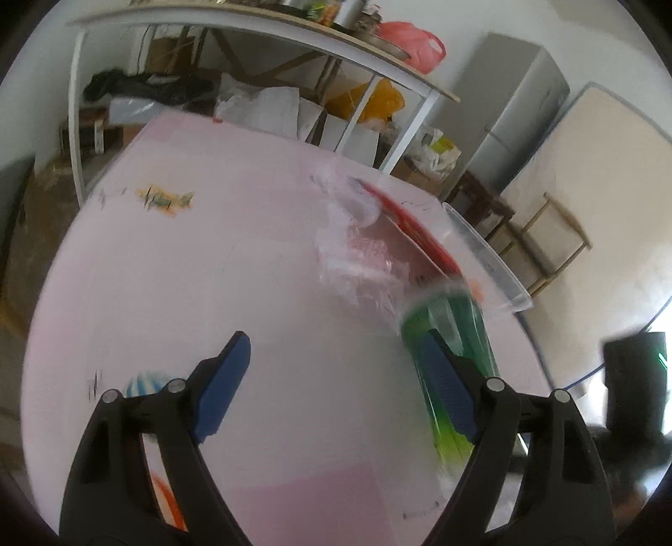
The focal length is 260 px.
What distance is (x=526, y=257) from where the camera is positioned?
1.052 m

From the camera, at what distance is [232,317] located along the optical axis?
180 millimetres

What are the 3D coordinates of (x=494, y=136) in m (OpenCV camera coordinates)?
(1.110, -0.923, 1.406)

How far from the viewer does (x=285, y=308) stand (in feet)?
0.676

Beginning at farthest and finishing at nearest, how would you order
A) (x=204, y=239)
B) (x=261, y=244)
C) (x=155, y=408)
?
1. (x=261, y=244)
2. (x=204, y=239)
3. (x=155, y=408)

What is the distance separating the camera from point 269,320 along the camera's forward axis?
7.58 inches

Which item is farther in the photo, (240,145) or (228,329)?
(240,145)

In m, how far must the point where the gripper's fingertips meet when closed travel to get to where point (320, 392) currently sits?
0.068

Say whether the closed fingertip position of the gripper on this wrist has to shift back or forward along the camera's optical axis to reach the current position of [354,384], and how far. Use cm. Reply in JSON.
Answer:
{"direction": "forward", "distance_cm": 5.2}

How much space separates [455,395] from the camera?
8.0 centimetres

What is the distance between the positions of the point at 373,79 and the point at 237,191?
1081 mm

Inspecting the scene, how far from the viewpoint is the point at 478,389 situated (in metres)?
0.073

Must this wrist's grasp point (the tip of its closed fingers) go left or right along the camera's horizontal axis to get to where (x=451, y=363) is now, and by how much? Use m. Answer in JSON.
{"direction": "right", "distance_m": 0.045}

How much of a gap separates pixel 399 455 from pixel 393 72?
77.4 cm

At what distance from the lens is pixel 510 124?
4.349 feet

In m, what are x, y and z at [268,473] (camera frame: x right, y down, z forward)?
(-0.042, 0.124, 0.115)

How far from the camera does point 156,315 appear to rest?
0.491 feet

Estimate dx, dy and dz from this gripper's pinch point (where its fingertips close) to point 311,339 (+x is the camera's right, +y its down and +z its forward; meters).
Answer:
(-0.020, 0.022, 0.065)

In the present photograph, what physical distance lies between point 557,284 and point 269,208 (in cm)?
171.4

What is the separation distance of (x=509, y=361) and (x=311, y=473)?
0.299 m

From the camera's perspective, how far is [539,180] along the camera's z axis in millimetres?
1364

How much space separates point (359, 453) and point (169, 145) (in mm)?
438

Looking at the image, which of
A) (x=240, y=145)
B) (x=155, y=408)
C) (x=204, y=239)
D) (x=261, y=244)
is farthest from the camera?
(x=240, y=145)

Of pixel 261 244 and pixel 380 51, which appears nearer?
pixel 261 244

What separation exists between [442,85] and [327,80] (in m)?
1.211

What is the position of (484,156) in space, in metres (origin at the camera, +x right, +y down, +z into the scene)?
(1.062, -0.807, 1.528)

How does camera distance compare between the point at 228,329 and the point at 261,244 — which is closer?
the point at 228,329
